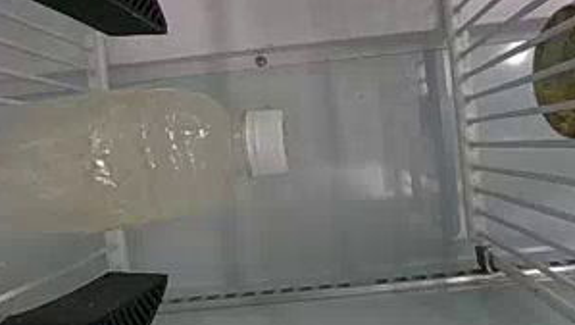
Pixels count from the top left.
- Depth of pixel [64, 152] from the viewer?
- 18.4 centimetres
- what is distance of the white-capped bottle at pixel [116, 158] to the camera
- 18.3 centimetres
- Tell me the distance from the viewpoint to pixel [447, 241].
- 34.1 centimetres
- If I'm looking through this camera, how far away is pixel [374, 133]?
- 34.8 centimetres
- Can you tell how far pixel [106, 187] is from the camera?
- 18.5 centimetres
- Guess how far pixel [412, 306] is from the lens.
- 26.7 centimetres
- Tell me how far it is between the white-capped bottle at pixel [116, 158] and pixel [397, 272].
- 24.0 centimetres
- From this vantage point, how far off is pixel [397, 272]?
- 33.5 centimetres
